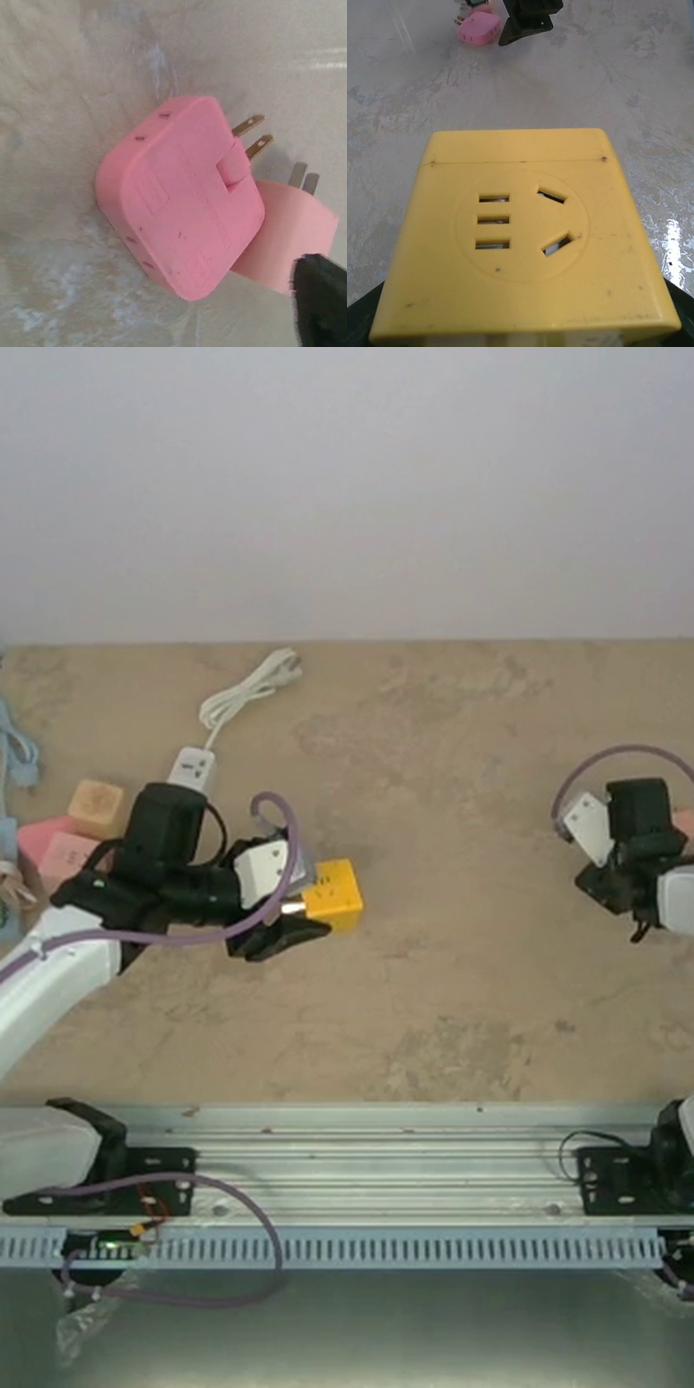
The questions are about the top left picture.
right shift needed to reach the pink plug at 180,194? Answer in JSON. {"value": true}
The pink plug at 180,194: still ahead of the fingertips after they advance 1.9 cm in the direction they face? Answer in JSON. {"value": true}
